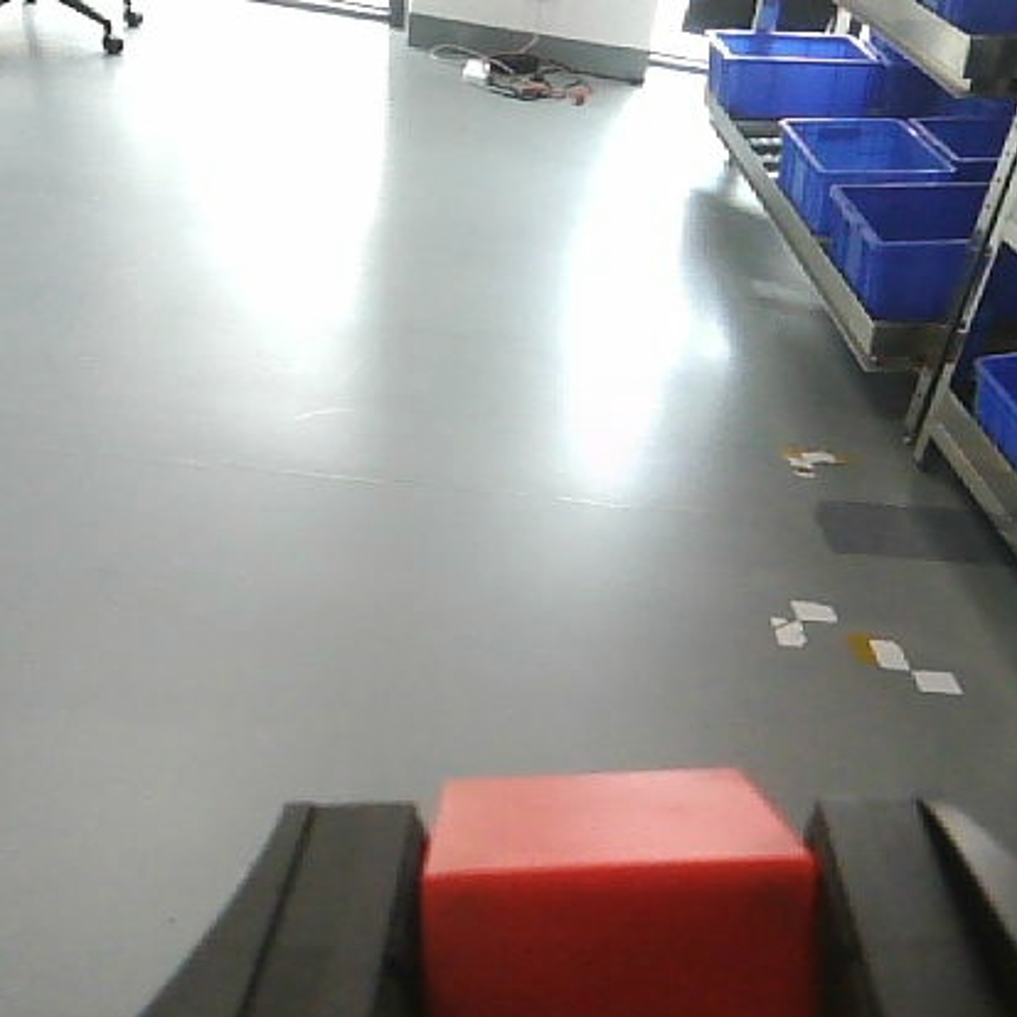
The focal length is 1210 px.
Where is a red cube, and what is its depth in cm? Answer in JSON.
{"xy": [619, 922], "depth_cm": 9.6}
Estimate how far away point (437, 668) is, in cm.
166.1
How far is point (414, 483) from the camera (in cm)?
203.6
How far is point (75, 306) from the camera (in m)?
2.335
